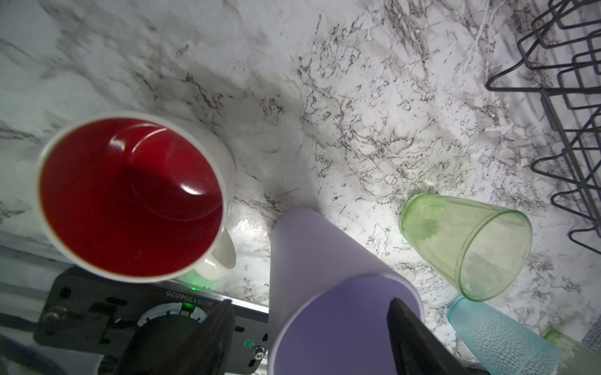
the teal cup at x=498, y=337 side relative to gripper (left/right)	right
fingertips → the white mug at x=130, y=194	16.2cm
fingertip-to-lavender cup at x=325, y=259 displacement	1.0cm to the right; 0.4cm up; 2.7cm forward
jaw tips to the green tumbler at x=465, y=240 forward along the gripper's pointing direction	7.6cm
